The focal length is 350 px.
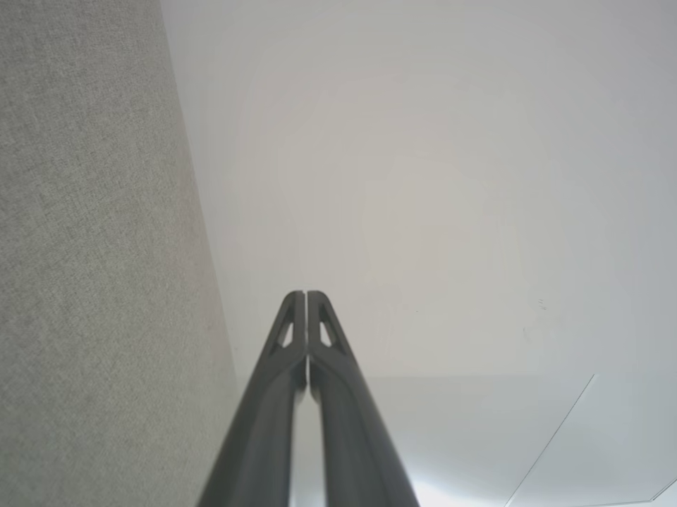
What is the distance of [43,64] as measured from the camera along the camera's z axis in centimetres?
15.9

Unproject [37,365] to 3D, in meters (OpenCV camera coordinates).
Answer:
(-0.147, 0.056, 0.158)

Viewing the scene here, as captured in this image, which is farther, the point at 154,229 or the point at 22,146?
the point at 154,229

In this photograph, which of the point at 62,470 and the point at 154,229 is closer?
the point at 62,470

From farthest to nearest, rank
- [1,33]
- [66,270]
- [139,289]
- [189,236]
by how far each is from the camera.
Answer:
[189,236]
[139,289]
[66,270]
[1,33]

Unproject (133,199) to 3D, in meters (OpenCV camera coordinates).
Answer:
(-0.146, -0.038, 0.237)

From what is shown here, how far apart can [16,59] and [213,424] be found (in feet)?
1.270

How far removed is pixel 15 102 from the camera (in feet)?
0.470

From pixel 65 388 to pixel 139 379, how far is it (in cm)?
6.9

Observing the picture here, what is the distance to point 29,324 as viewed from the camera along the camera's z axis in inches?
6.04

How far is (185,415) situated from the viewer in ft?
1.032

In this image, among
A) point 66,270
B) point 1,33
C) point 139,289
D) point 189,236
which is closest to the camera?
point 1,33

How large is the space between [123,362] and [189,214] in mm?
158

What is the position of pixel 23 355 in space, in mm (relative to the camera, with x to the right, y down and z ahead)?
(-148, 48, 150)

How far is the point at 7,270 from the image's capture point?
0.141m

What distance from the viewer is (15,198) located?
145 millimetres

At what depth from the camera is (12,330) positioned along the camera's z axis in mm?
144

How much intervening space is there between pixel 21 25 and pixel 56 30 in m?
0.024

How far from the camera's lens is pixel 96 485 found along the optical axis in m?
0.198

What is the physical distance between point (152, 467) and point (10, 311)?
0.179 m

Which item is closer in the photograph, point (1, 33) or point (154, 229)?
point (1, 33)

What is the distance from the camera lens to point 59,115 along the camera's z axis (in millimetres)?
170
